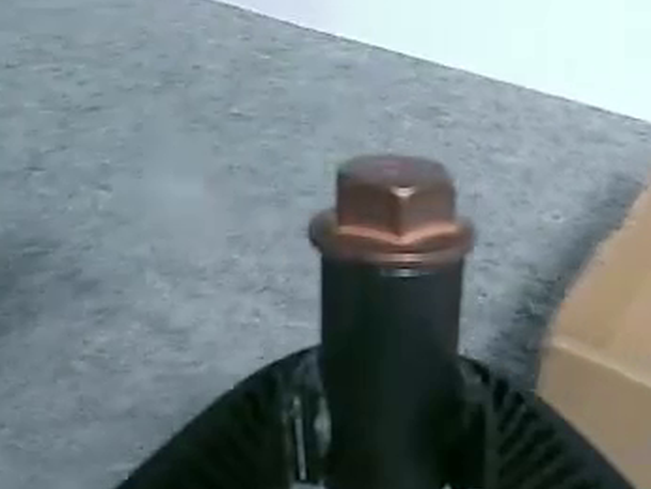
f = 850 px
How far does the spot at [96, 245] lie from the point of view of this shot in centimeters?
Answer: 35.0 cm
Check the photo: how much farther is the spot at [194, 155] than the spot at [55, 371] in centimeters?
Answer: 11.4 cm
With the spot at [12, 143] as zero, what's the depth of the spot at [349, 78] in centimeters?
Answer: 6.5 cm
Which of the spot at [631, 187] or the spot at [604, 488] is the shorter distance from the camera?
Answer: the spot at [604, 488]
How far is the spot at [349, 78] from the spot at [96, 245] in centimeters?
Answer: 18.9 cm
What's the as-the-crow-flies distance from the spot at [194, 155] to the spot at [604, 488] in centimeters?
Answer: 33.4 cm
